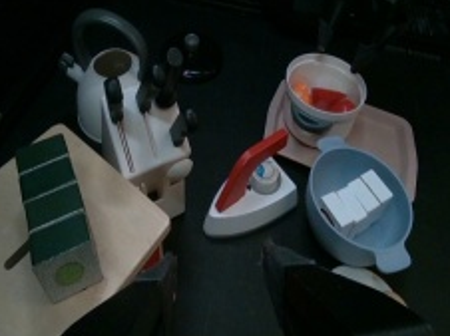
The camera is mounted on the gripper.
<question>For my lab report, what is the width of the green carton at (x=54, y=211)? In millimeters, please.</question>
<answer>45 millimeters</answer>
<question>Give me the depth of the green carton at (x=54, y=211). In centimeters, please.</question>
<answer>26.1 centimeters</answer>
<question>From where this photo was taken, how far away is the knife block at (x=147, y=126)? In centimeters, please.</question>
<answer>35.2 centimeters</answer>
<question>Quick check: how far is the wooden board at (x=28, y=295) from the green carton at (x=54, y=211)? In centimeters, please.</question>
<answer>5.9 centimeters</answer>
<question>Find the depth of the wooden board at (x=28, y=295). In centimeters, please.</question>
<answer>26.5 centimeters</answer>
